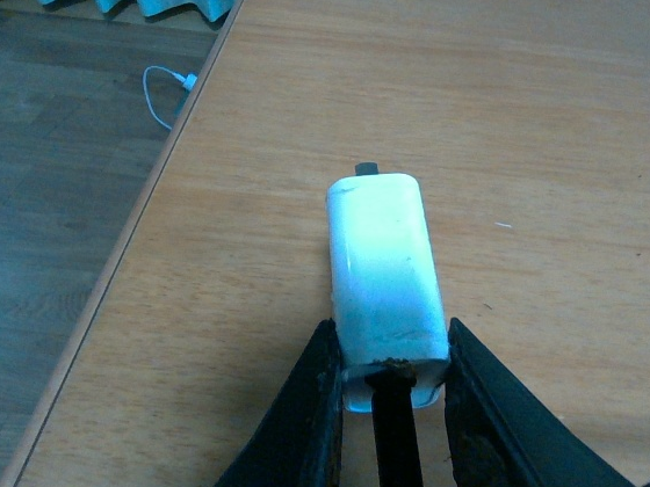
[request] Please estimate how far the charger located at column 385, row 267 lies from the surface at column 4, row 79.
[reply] approx. 125.1 cm
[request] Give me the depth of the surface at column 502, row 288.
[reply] approx. 15.3 cm
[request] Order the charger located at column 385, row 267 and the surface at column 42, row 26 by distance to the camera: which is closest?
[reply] the charger located at column 385, row 267
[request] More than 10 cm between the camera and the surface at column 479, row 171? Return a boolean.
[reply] true
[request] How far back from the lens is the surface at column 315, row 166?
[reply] approx. 18.9 cm
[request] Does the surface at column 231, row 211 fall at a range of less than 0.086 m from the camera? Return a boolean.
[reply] false
